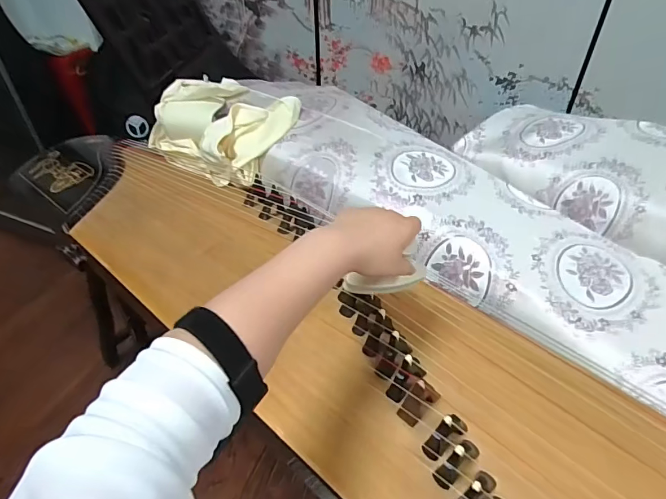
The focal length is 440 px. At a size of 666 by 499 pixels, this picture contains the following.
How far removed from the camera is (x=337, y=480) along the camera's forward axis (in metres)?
0.45

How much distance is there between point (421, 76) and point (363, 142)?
0.97 metres

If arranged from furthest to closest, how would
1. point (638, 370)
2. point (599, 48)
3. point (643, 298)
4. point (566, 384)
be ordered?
point (599, 48), point (643, 298), point (638, 370), point (566, 384)

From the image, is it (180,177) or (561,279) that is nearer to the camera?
(561,279)

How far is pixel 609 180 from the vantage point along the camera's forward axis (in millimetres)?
790

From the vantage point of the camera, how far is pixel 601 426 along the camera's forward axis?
17.35 inches

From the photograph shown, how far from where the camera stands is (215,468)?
40.40 inches

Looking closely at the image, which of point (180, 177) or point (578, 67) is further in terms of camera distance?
point (578, 67)

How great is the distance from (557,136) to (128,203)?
867 mm

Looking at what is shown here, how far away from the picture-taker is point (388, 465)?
445 millimetres

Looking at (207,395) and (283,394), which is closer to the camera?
(207,395)

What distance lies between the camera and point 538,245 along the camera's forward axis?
2.212 ft

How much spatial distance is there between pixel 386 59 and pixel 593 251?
1.22 m

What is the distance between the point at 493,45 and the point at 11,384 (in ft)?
6.19

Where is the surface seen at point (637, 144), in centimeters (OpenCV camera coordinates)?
(59.0, -20.4, 84.4)

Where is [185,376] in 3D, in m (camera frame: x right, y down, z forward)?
(-0.084, 0.073, 0.249)

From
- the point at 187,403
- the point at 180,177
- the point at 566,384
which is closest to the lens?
the point at 187,403

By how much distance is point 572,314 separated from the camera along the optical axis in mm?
587

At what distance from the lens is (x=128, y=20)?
96.7 cm

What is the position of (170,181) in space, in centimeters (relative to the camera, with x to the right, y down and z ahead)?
(-32.2, -13.3, 86.8)

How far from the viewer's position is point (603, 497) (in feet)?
1.28

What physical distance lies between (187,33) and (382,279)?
0.95m

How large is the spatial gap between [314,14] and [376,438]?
1607 mm
